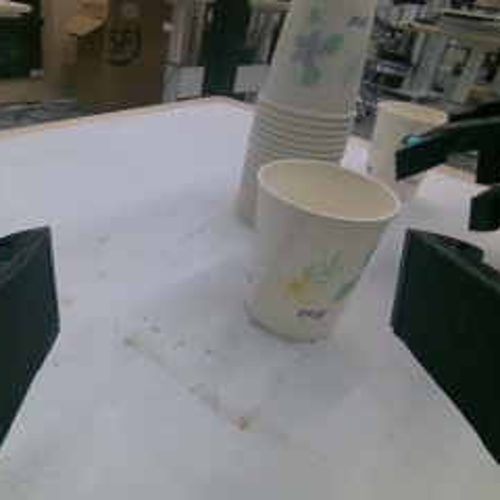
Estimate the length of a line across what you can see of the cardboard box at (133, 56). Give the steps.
Real span ≈ 51.8 cm
Opposite edges: (78, 56), (165, 56)
Span in the image = 165 − 78 = 87 px
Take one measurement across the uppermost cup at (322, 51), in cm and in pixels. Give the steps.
Real span ≈ 5.8 cm
Opposite edges: (278, 41), (363, 61)
Span in the image = √((363 − 278)² + (61 − 41)²) = 87 px
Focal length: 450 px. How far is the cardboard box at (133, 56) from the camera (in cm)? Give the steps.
Depth = focal length × real span ÷ span in the image = 450 × 51.8 ÷ 87 = 267.9 cm
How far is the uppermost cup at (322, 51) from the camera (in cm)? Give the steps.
Depth = focal length × real span ÷ span in the image = 450 × 5.8 ÷ 87 = 30.0 cm
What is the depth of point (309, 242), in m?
0.215
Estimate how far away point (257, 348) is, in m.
0.239
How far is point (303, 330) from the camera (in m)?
0.245
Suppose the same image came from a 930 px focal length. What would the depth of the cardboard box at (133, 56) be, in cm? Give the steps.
Depth = focal length × real span ÷ span in the image = 930 × 51.8 ÷ 87 = 553.7 cm
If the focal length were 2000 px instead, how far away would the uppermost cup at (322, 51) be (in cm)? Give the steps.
Depth = focal length × real span ÷ span in the image = 2000 × 5.8 ÷ 87 = 133.3 cm
